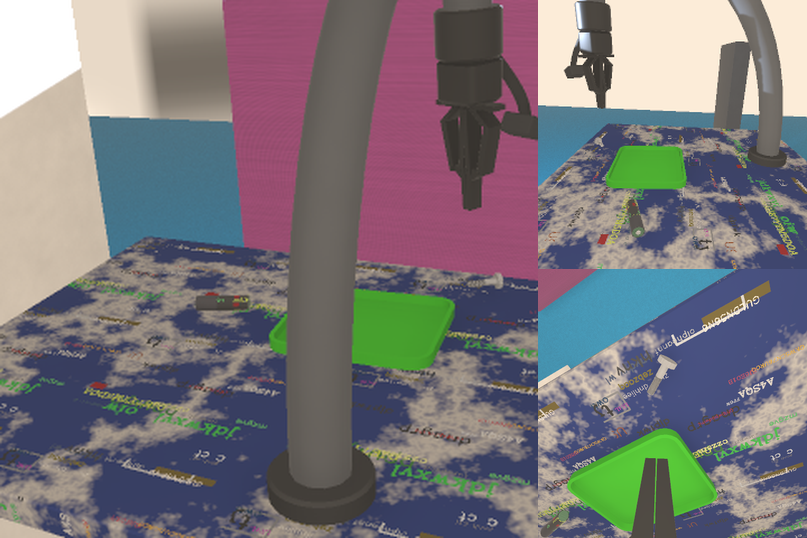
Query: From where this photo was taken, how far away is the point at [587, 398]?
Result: 0.188 metres
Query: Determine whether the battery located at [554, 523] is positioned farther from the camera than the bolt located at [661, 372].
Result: yes
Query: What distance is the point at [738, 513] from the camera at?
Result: 0.316 metres
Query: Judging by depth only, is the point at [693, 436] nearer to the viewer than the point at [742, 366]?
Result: no
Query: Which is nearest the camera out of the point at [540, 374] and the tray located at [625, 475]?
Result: the tray located at [625, 475]
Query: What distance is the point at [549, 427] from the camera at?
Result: 0.200 metres
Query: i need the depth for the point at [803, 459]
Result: 0.263 metres
